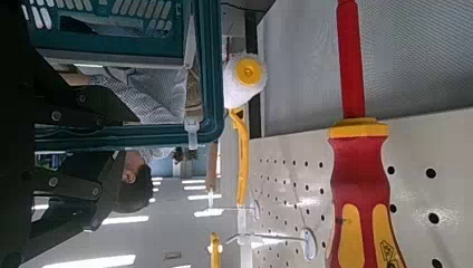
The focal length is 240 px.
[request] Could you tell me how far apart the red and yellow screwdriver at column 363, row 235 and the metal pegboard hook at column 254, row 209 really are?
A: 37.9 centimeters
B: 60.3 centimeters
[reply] A
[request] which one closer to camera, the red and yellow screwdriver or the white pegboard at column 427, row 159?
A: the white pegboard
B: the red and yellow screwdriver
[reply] B
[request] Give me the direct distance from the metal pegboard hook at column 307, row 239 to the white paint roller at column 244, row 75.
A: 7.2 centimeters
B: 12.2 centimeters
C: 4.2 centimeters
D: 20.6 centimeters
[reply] D
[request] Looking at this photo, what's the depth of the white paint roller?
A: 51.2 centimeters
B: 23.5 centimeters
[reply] B
